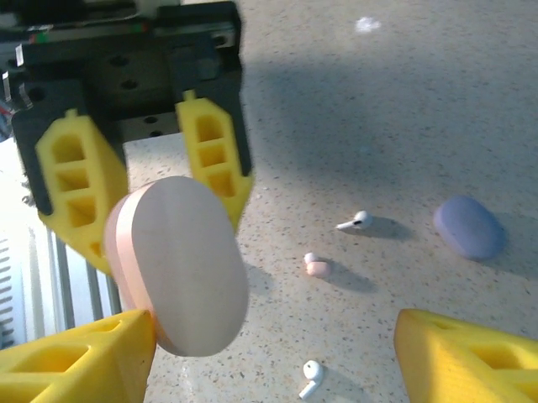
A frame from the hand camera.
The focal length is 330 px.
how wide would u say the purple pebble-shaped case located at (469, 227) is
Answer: Approximately 6.0 cm.
